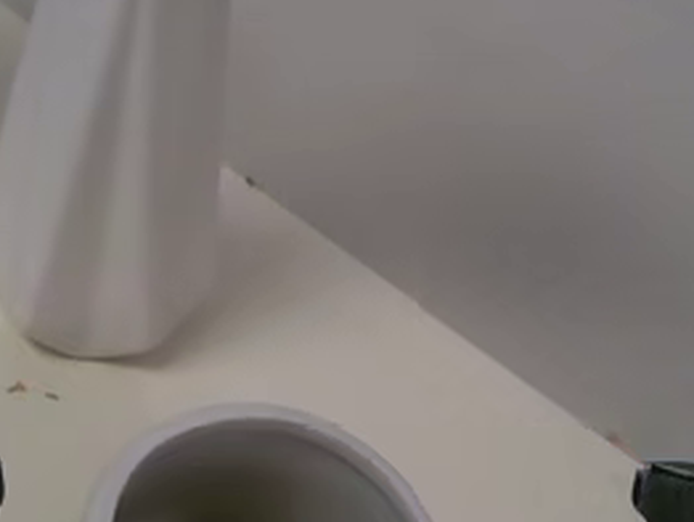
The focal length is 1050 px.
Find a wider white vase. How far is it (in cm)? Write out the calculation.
Position in the image: (99, 200)
Opposite edges: (13, 88), (219, 149)
Size in the image = √((219 - 13)² + (149 - 88)²) = 215 px
Physical size ≈ 6.2 cm
Depth = focal length × physical size / size in the image = 1050 × 6.2 / 215 = 30.3 cm
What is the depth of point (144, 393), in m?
0.350
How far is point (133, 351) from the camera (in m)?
0.347
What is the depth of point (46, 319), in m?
0.333
